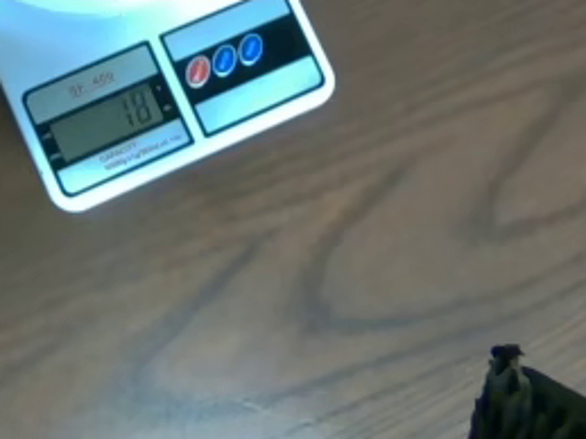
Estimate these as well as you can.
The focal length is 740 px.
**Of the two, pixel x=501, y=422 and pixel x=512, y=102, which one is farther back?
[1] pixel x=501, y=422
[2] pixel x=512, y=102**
[2] pixel x=512, y=102

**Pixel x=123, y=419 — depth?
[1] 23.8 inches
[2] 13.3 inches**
[2] 13.3 inches

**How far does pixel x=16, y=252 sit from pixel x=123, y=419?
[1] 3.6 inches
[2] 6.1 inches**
[1] 3.6 inches

